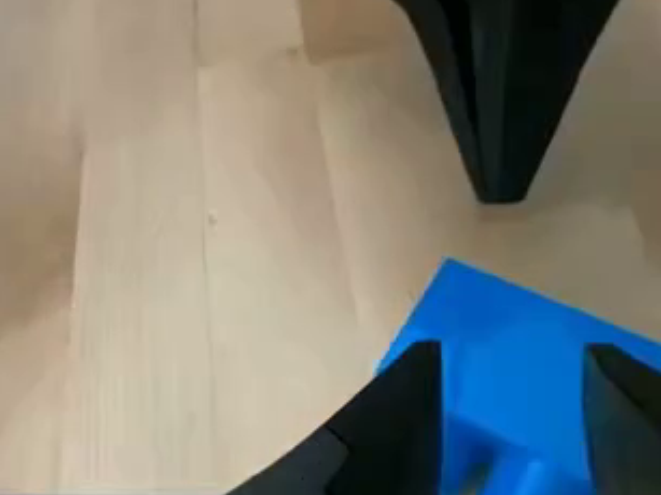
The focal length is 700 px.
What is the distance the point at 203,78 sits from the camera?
1.004 ft

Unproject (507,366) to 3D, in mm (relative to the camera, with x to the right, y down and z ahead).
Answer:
(42, 28, 161)

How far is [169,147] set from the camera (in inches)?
11.24

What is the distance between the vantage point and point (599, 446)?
90 millimetres

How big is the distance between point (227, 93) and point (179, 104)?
20 millimetres

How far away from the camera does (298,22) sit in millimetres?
317

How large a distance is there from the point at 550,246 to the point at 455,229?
1.27 inches

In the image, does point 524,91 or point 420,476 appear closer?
point 420,476

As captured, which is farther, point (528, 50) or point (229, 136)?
point (229, 136)

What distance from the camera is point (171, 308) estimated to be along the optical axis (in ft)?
0.78

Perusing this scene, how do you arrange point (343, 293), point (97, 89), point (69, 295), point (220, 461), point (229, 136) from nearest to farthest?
point (220, 461)
point (343, 293)
point (69, 295)
point (229, 136)
point (97, 89)

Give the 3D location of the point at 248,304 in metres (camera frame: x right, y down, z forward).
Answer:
(-0.026, 0.019, 0.233)

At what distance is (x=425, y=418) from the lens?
8.0 centimetres

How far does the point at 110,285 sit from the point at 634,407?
0.20 m

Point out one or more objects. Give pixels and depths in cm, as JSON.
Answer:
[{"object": "block", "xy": [515, 405], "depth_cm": 15.5}]

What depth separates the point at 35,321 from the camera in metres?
0.25

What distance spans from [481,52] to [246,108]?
135 mm

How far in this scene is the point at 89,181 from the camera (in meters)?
0.28
